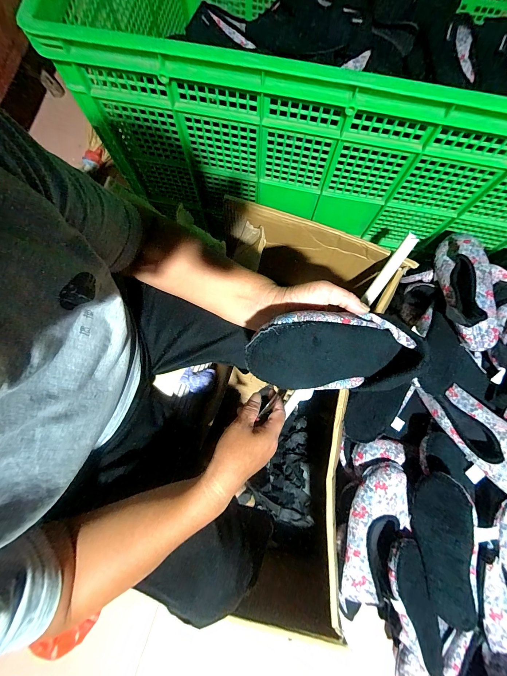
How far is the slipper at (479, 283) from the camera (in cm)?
58.8
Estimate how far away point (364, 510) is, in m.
0.52
